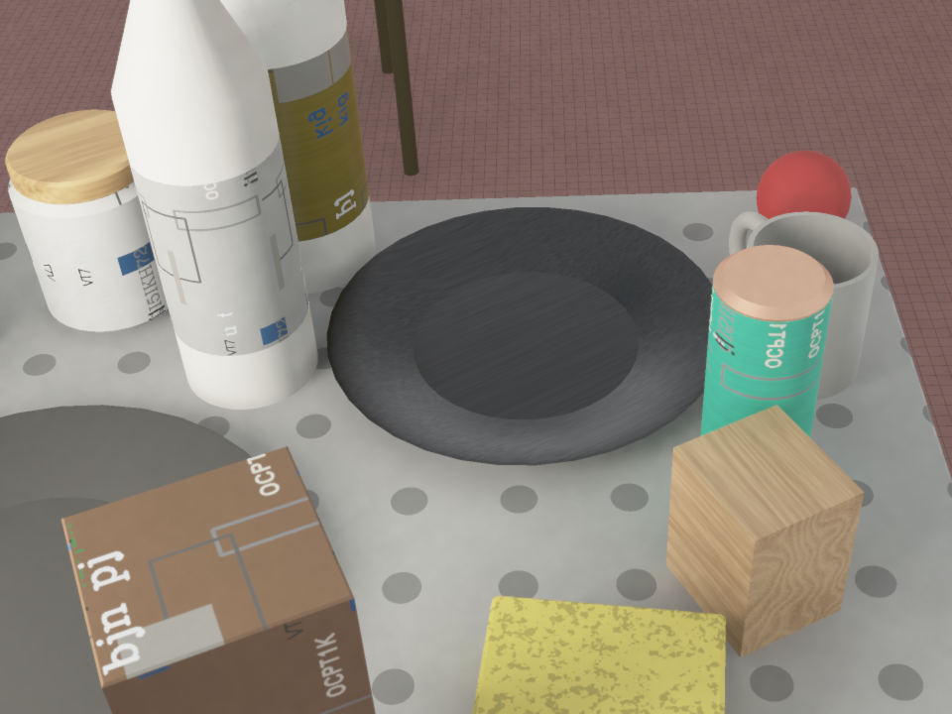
(1) Looking at this photo, what's the depth of the can at (766, 336)?
Solution: The camera is 58.7 centimeters from the can at (766, 336).
(2) The block at (761, 528) is how far from the camera?
Solution: 55.8 centimeters.
(3) Order point (175, 269) and point (337, 240) by distance to the camera: which is closest?
Solution: It's point (175, 269).
(4) Distance of the ball at (803, 186) from the lens?
Solution: The depth is 79.4 centimeters.
(5) Report the depth value at point (861, 60).
Solution: Close to 265.8 centimeters.
(6) From this vantage point, how far off is the jar at (84, 222)?
Solution: It's roughly 74.5 centimeters from the lens.
(7) So how far is the ball at (803, 186) from the can at (766, 336)?
Solution: Approximately 23.6 centimeters.
(8) Say the depth of point (403, 309).
Solution: Depth: 79.2 centimeters.
